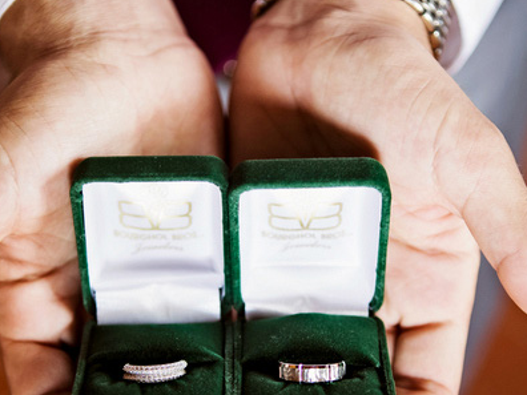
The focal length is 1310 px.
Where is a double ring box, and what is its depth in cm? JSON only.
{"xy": [232, 306], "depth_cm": 43.9}
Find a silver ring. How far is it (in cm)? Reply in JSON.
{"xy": [155, 371], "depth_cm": 40.1}
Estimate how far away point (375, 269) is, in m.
0.429
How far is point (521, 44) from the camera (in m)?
0.483
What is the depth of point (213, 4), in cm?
50.1
